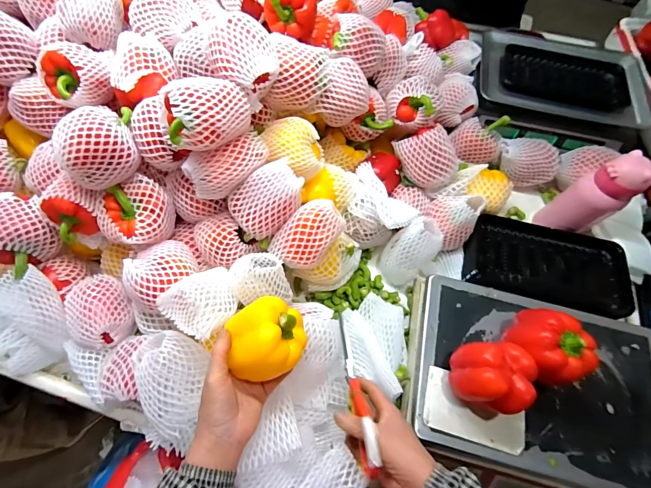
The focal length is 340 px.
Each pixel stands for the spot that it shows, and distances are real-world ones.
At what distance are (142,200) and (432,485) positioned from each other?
502mm

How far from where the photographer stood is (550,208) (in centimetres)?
69.5

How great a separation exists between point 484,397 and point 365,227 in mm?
294

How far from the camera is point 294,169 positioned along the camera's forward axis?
50.4 centimetres

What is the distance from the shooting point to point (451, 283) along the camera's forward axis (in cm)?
53.6

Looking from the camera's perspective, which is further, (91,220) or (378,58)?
(378,58)

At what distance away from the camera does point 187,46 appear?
49.9cm

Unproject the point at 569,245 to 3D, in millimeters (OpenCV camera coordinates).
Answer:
(423, 2, 633)

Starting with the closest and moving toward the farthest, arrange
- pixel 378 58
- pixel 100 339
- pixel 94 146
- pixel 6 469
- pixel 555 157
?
1. pixel 94 146
2. pixel 100 339
3. pixel 378 58
4. pixel 555 157
5. pixel 6 469

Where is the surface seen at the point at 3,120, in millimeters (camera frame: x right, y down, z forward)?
(-535, -206, 518)

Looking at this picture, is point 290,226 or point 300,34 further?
point 300,34

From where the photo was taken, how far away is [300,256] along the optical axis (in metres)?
0.492

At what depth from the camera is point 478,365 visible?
424 mm

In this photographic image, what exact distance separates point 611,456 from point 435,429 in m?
0.221

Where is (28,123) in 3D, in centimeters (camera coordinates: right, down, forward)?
(-49.1, -20.0, 51.9)

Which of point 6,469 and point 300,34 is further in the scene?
point 6,469

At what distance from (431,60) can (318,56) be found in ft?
1.022

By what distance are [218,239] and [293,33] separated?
1.225 feet

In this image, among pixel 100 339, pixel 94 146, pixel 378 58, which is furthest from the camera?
pixel 378 58

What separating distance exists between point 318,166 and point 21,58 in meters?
0.485

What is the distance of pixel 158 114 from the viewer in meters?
0.439

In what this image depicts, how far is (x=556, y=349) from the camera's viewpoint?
42.9 centimetres

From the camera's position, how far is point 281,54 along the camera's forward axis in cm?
47.8
